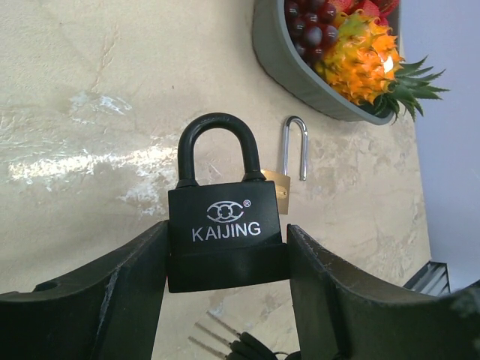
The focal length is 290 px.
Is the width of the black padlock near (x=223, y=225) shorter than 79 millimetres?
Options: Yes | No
Yes

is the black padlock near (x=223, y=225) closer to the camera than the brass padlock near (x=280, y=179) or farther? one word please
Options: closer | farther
closer

